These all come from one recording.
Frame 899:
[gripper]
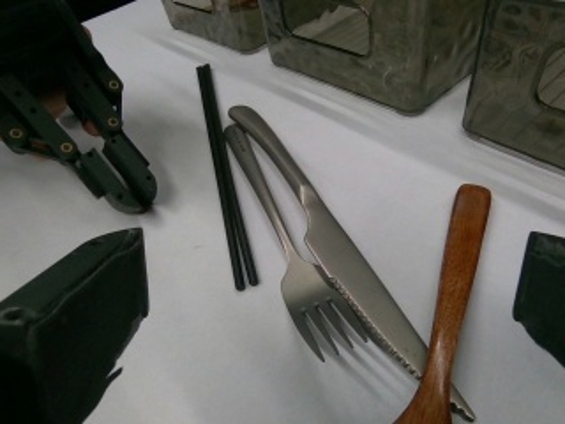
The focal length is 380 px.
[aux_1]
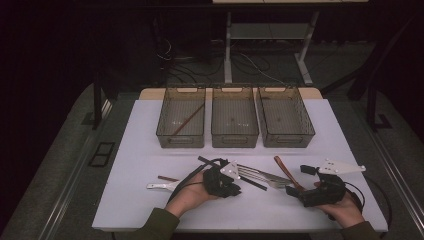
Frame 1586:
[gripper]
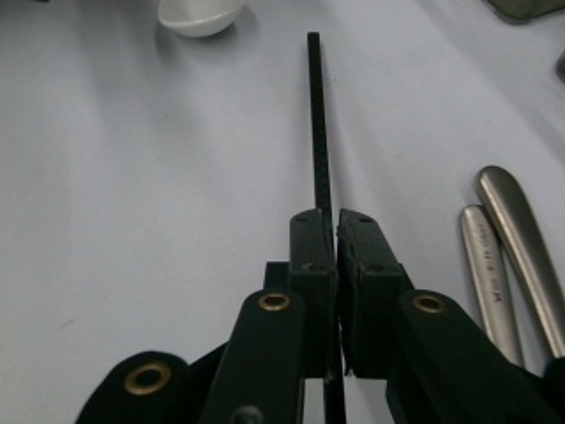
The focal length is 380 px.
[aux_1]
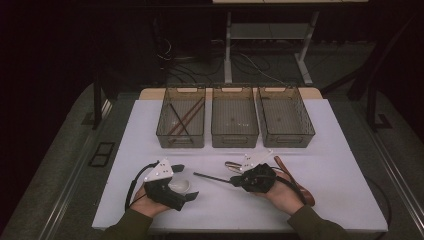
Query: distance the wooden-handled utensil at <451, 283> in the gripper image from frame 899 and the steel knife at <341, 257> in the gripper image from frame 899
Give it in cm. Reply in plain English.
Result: About 4.8 centimeters.
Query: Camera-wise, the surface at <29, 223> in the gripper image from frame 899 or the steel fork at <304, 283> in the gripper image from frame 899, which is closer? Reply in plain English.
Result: That would be the steel fork at <304, 283> in the gripper image from frame 899.
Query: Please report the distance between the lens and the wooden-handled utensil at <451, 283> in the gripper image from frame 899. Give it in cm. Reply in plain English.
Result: I'd say 15.4 centimeters.
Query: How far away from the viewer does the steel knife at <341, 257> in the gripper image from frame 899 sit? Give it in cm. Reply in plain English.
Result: Depth: 17.7 centimeters.
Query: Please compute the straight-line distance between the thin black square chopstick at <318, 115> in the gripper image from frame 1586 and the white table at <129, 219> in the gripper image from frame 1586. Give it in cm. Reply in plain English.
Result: About 9.1 centimeters, straight-line.
